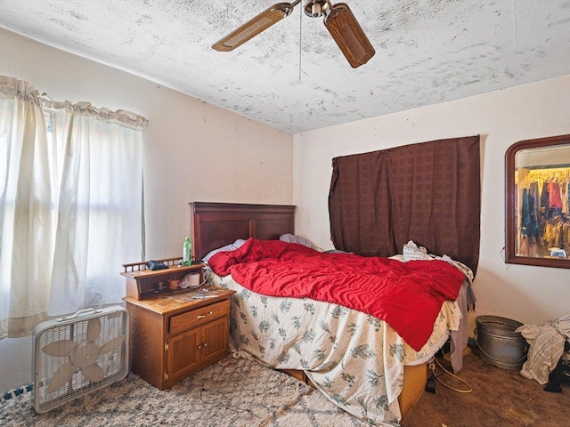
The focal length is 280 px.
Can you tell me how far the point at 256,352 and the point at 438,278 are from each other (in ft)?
4.97

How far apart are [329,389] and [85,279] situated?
6.15 ft

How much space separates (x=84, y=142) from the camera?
2.06 metres

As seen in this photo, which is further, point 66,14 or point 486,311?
point 486,311

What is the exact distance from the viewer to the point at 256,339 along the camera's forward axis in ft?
7.27

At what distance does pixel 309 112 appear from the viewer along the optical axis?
10.8ft

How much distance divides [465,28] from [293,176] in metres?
2.68

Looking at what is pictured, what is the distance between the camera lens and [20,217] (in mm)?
1780

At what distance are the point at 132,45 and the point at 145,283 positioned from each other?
1773mm

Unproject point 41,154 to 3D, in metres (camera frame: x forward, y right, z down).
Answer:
(1.87, -1.63, -0.40)

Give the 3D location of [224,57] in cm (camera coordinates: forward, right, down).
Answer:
(213, -46, -119)

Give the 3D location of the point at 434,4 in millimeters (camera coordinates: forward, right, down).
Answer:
(1574, 841, -1182)

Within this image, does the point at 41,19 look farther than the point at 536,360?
No

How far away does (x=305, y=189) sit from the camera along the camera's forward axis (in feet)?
13.3

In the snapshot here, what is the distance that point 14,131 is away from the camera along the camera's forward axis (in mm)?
1762

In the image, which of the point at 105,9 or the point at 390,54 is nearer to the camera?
the point at 105,9

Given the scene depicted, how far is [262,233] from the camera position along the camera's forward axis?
3.60 m

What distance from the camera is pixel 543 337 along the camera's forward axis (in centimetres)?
215

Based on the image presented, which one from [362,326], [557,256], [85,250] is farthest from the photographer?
[557,256]

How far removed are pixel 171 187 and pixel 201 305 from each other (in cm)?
121

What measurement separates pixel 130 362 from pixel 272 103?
2.70 m

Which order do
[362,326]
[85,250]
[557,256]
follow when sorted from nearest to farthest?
[362,326] → [85,250] → [557,256]

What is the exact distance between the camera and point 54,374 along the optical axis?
66.2 inches
